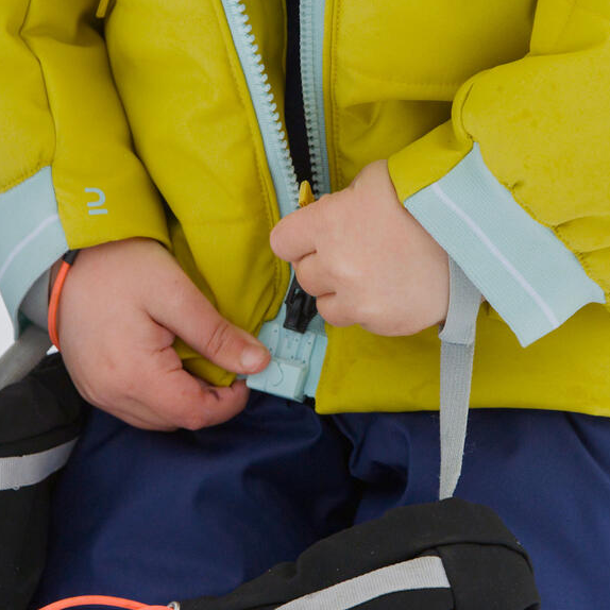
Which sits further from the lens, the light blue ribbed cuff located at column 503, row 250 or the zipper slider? the zipper slider
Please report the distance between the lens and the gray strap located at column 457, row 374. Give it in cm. around 57.9 cm
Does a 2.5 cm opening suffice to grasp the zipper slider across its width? yes
